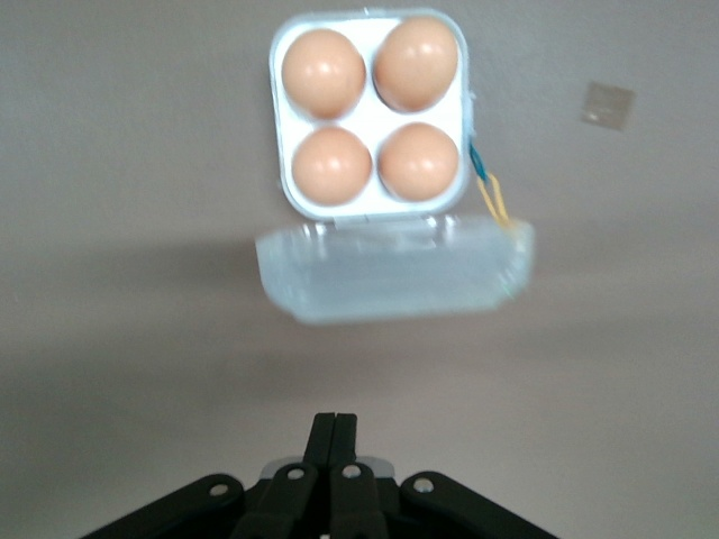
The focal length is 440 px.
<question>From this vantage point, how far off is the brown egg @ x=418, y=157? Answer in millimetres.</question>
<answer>217 millimetres</answer>
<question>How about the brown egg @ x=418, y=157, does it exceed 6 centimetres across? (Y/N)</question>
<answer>N</answer>
